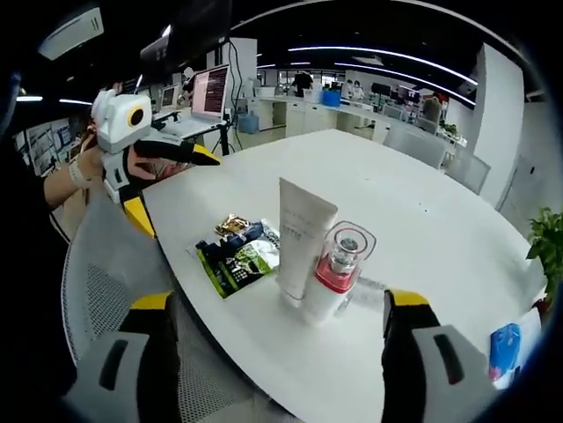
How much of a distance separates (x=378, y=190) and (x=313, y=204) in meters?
0.465

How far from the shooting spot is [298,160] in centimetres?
65.4

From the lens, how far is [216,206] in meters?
0.435

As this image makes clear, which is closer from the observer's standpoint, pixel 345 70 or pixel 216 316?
pixel 216 316

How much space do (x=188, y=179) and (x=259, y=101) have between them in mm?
3392

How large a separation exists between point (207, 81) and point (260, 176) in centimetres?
53.2

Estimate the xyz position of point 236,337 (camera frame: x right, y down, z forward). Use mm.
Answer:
(-59, 172, 205)

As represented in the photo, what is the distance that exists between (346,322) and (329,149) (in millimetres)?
717

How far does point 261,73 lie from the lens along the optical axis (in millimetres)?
4495

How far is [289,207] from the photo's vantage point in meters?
0.165

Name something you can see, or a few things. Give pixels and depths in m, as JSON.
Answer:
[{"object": "white tube", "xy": [303, 238], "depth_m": 0.166}]

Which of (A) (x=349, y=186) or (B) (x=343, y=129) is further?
(B) (x=343, y=129)

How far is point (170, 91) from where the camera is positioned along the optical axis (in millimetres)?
1129

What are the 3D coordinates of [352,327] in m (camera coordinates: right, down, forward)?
(0.105, 0.167, 0.215)

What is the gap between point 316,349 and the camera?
0.194 meters

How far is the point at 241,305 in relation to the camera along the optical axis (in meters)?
0.246

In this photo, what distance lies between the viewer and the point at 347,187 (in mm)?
519

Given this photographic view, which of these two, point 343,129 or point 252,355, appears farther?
point 343,129
